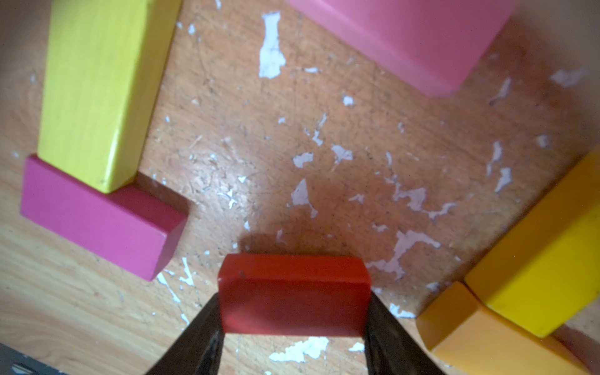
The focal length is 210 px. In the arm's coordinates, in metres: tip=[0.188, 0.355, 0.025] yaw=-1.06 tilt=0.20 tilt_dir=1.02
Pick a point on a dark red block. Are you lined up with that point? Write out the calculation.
Dark red block: pixel (293, 293)
Spot straight below the gripper: (295, 303)
Offset right in the image: about 0.000 m
Offset up in the image: about 0.013 m
Image right, in the arm's axes = (cos(yaw), sin(yaw)) = (cos(-1.06), sin(-1.06)) = (0.489, -0.872)
Image up, in the arm's axes = (-sin(yaw), cos(yaw)) = (0.872, 0.489)
Move = offset right * image right + offset up * image up = 0.000 * (0.489, -0.872) + 0.013 * (0.872, 0.489) = (0.011, 0.006) m
New position = tip + move = (0.188, 0.355) + (0.011, 0.006) = (0.199, 0.361) m
Distance to move = sqrt(0.011^2 + 0.006^2) = 0.013 m
Lined up (within 0.02 m)? 0.013 < 0.02, so yes
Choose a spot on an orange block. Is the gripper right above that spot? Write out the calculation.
Orange block: pixel (481, 338)
Spot straight below the gripper: (295, 303)
Offset right in the image: about 0.077 m
Offset up in the image: about -0.005 m
Image right, in the arm's axes = (cos(yaw), sin(yaw)) = (cos(-1.06), sin(-1.06)) = (0.489, -0.872)
Image up, in the arm's axes = (-sin(yaw), cos(yaw)) = (0.872, 0.489)
Move = offset right * image right + offset up * image up = 0.077 * (0.489, -0.872) + (-0.005) * (0.872, 0.489) = (0.033, -0.070) m
New position = tip + move = (0.188, 0.355) + (0.033, -0.070) = (0.221, 0.285) m
Distance to move = sqrt(0.033^2 + (-0.070)^2) = 0.077 m
Lined up (within 0.02 m)? 0.077 >= 0.02, so no
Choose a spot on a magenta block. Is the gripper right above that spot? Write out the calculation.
Magenta block: pixel (97, 221)
Spot straight below the gripper: (295, 303)
Offset right in the image: about -0.082 m
Offset up in the image: about 0.037 m
Image right, in the arm's axes = (cos(yaw), sin(yaw)) = (cos(-1.06), sin(-1.06)) = (0.489, -0.872)
Image up, in the arm's axes = (-sin(yaw), cos(yaw)) = (0.872, 0.489)
Move = offset right * image right + offset up * image up = -0.082 * (0.489, -0.872) + 0.037 * (0.872, 0.489) = (-0.008, 0.090) m
New position = tip + move = (0.188, 0.355) + (-0.008, 0.090) = (0.180, 0.445) m
Distance to move = sqrt((-0.008)^2 + 0.090^2) = 0.090 m
Lined up (within 0.02 m)? 0.090 >= 0.02, so no
